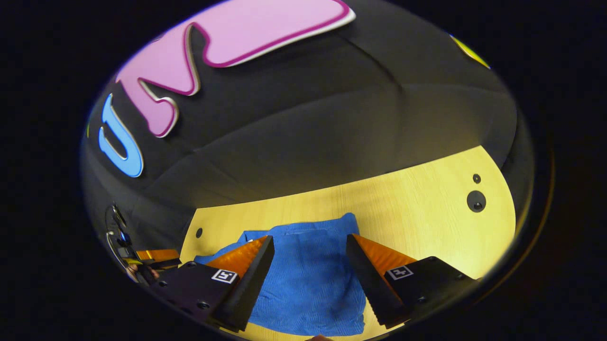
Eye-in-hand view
<question>What distance separates point (364,97) from point (380,218) (centimeters)?</question>
<answer>23.5 cm</answer>
<question>What distance separates point (341,240) from point (405,201) (centimeters)?</question>
<answer>15.2 cm</answer>
<question>What distance separates point (395,245) from point (292,94) (centimeters)?</question>
<answer>30.2 cm</answer>
<question>What's the camera depth reading for point (395,245) (centimeters)?</question>
<answer>20.0 cm</answer>
<question>Quick one: depth of point (364,97) (centimeters)?</question>
<answer>15.7 cm</answer>
<question>Let me know the depth of point (380,218). In centimeters, please.</question>
<answer>25.2 cm</answer>
